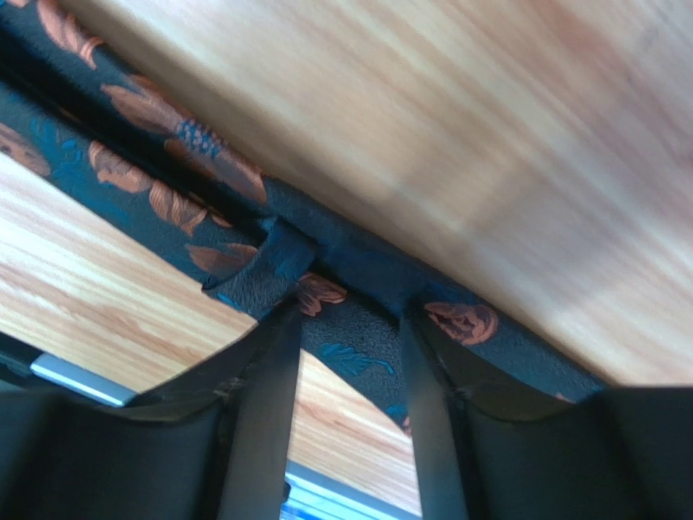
Tell me the gap between the fingertips and the fabric at (2, 62).
[A] 0.112 m
[B] 0.180 m
[C] 0.287 m
[D] 0.458 m
[A]

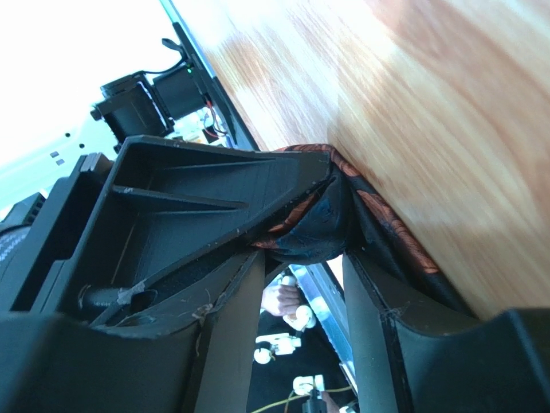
Tell me the gap between the fingertips and the fabric at (344, 218).
0.028 m

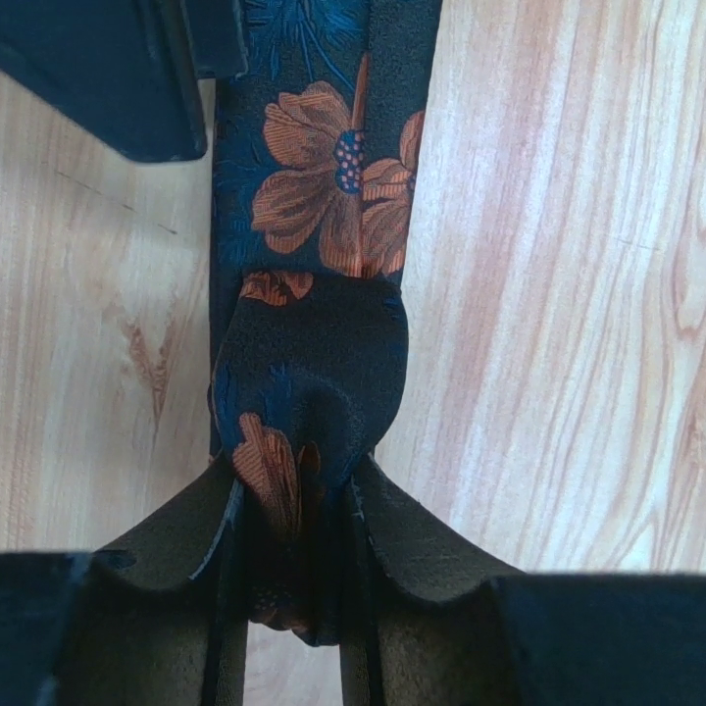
Tell me the gap between the fingertips and the fabric at (320, 116).
[A] 0.073 m
[B] 0.035 m
[A]

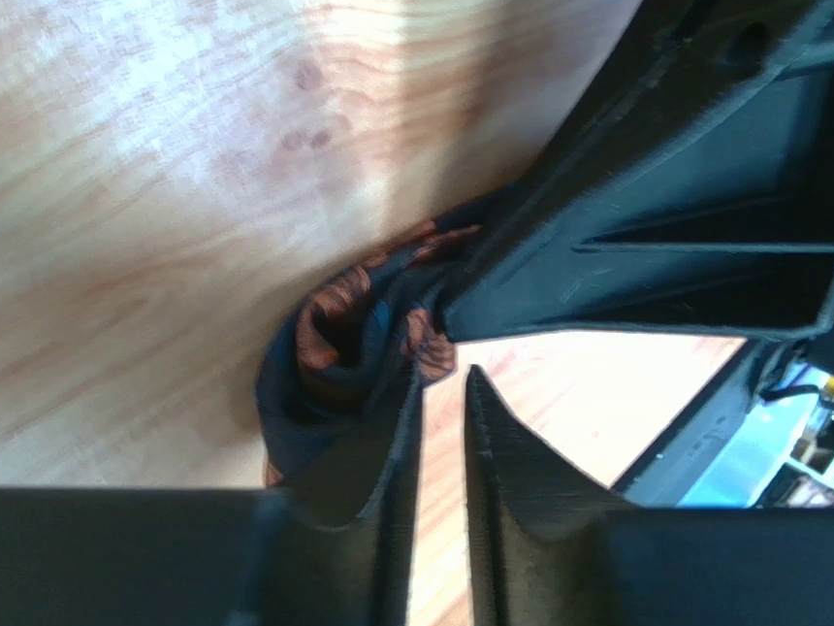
Tell me the gap between the fingertips and the fabric at (361, 333).
[A] 0.013 m
[B] 0.027 m
[C] 0.006 m
[B]

